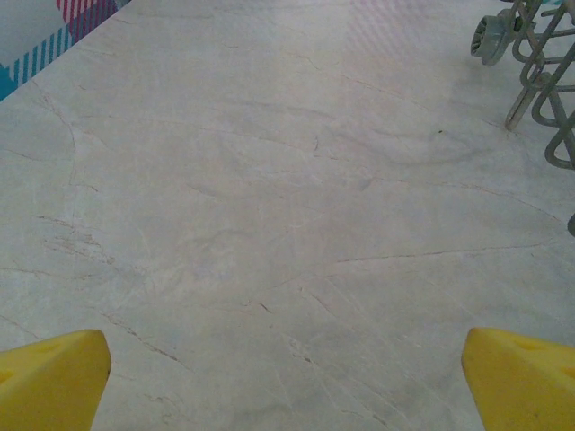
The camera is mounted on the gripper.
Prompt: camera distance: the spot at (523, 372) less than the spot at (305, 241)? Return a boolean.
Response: True

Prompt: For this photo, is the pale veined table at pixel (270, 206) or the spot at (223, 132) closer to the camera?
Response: The pale veined table at pixel (270, 206), by the look of it.

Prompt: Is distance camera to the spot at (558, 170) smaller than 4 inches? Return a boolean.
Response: False

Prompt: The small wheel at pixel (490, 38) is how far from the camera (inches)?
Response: 9 inches, roughly.

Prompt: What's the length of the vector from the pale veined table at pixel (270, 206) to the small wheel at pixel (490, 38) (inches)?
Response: About 8 inches.

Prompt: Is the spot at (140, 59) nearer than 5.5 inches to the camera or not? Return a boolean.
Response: False

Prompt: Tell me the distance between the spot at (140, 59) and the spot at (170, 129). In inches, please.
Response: I'd say 4 inches.

